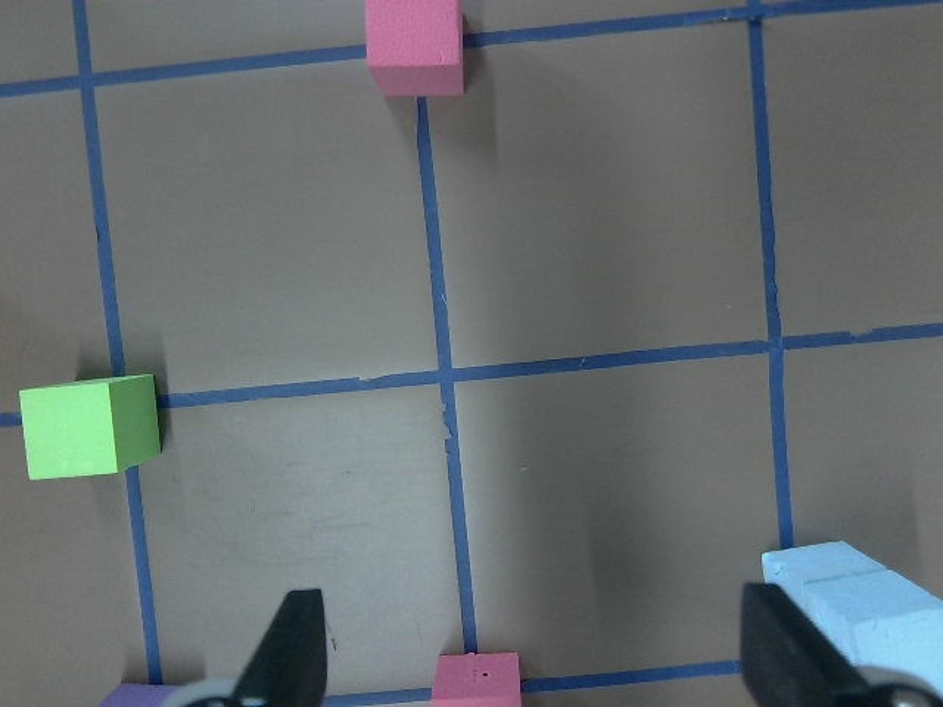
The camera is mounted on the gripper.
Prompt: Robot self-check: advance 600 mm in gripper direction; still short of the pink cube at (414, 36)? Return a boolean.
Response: false

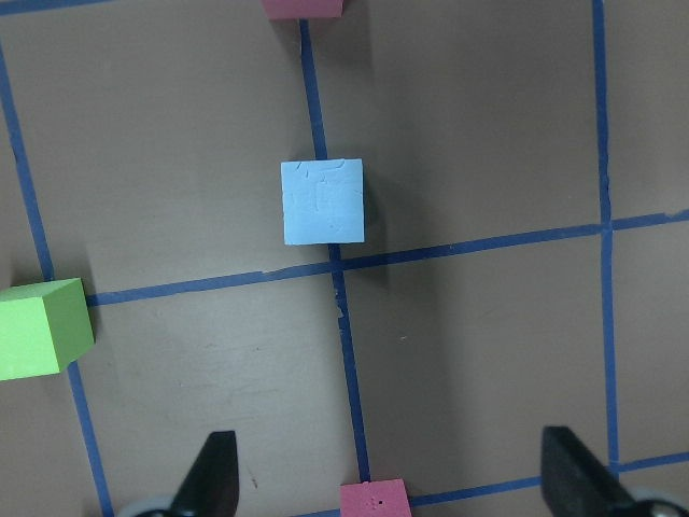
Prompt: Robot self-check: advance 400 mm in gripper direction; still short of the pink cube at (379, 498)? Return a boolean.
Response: false

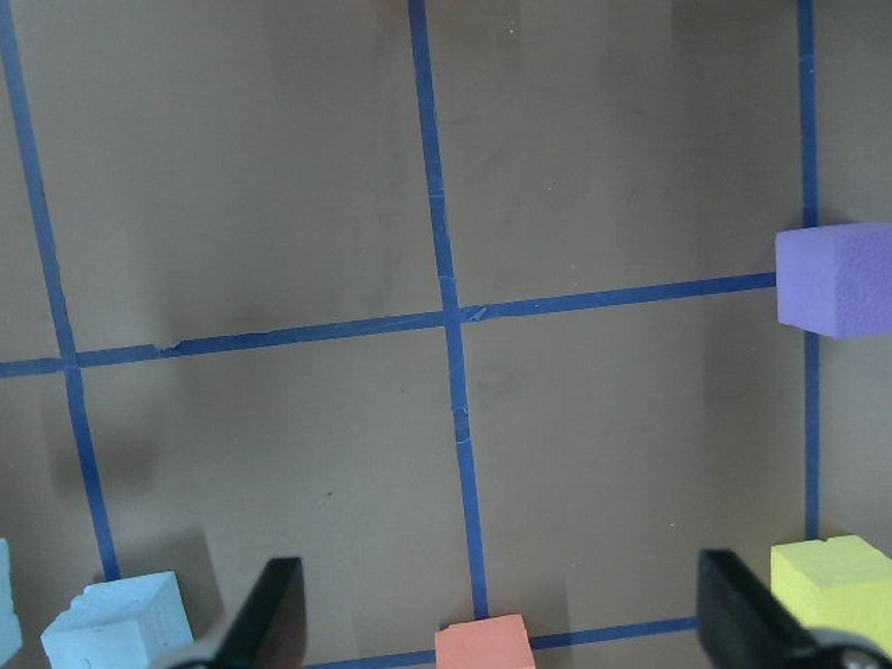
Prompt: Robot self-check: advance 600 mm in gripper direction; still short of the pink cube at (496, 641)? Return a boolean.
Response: false

